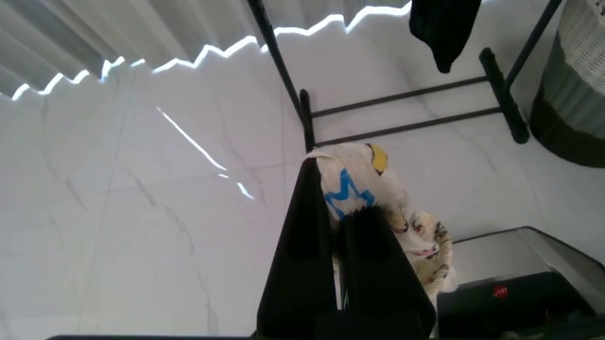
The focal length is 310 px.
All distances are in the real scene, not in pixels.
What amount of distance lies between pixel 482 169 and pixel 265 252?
0.776 m

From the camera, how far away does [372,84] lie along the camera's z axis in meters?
1.229

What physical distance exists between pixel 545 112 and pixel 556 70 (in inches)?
5.52

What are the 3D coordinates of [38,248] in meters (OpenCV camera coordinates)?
(-1.052, 0.306, 1.220)

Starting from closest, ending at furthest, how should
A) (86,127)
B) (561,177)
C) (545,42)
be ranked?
(561,177) < (545,42) < (86,127)

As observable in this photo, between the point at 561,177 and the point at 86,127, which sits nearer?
the point at 561,177

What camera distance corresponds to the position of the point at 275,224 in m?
1.066

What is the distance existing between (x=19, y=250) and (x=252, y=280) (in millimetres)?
1010

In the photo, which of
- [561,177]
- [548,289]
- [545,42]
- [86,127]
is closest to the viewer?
[548,289]

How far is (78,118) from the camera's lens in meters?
1.469

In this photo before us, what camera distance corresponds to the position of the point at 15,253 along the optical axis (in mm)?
1232

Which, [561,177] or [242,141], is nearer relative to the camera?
[561,177]

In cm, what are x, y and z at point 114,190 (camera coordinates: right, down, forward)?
(-76.9, 7.3, 126.2)

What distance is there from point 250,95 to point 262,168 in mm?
361

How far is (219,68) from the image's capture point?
1424 millimetres

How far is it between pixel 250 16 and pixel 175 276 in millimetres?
1113

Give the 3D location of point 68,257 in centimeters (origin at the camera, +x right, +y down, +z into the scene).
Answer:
(-89.9, 32.9, 117.7)

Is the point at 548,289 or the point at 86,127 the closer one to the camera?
the point at 548,289

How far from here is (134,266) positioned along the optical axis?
1.105m

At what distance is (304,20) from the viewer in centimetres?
139.5

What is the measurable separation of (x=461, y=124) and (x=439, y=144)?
4.66 inches

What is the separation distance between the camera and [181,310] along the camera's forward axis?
1.010 m

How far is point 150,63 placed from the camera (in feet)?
4.992
